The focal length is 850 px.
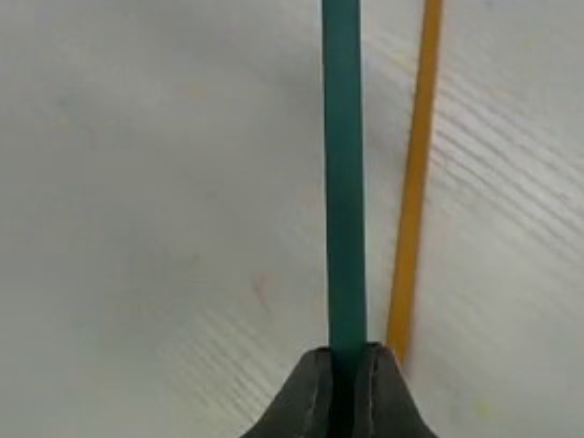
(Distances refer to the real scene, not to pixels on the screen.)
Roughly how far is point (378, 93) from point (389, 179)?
0.03 m

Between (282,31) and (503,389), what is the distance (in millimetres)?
134

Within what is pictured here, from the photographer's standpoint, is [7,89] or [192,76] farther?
[7,89]

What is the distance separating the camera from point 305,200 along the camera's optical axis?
0.27 m

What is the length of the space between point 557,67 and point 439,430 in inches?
4.53

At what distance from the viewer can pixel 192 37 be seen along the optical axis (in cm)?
29.2

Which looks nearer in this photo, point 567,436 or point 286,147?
point 567,436

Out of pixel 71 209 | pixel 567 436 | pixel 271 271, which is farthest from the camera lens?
pixel 71 209

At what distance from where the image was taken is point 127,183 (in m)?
0.29

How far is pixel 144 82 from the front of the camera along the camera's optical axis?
0.29 m

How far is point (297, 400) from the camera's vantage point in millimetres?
115

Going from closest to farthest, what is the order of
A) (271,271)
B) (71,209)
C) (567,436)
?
(567,436) → (271,271) → (71,209)

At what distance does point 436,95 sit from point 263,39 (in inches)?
2.42

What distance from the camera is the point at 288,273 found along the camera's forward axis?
269 millimetres

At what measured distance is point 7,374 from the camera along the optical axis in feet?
0.97

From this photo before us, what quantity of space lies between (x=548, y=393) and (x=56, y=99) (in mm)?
191

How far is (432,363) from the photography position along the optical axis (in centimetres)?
25.1

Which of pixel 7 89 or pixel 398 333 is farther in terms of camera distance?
pixel 7 89

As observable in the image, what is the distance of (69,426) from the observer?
0.934 feet

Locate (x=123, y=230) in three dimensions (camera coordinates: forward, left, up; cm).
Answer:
(28.9, 5.5, -0.4)

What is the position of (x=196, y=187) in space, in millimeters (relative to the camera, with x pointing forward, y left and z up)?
(283, 31, 10)

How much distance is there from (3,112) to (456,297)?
171mm

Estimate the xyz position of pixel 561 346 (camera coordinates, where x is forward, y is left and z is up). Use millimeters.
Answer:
(240, -79, -37)
